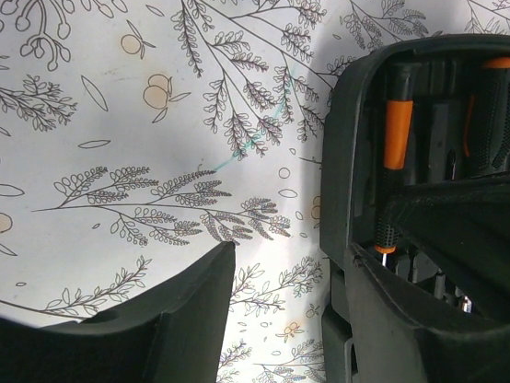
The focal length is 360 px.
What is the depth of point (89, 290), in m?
0.149
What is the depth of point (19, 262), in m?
0.133
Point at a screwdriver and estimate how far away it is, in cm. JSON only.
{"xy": [401, 72], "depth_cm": 15.3}
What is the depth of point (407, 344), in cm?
6.9
